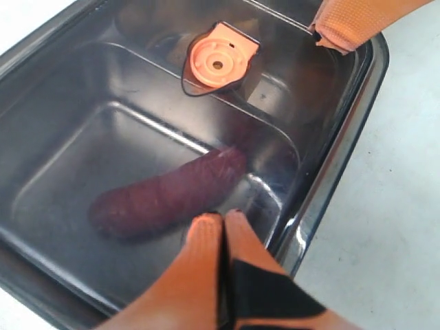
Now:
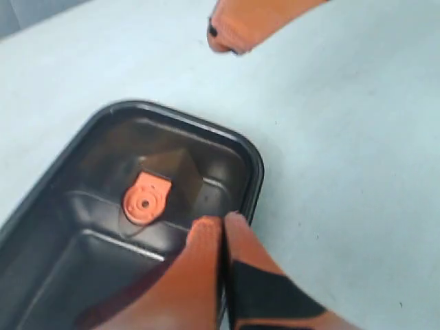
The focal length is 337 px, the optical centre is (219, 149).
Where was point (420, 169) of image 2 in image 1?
out of view
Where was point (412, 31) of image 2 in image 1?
out of view
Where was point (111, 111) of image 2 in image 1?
out of view
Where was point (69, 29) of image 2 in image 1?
out of view
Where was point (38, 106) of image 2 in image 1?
out of view
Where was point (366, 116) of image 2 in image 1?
out of view
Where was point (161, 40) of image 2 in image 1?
out of view
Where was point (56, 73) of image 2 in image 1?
out of view
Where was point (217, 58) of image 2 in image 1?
out of view
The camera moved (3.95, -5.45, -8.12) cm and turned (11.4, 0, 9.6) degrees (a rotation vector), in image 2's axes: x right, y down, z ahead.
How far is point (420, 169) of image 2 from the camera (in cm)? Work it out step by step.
Match in image 1: out of view, so can't triangulate
Depth ≈ 38.5 cm
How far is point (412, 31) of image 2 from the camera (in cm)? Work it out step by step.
Match in image 1: out of view, so can't triangulate
Depth ≈ 58.4 cm
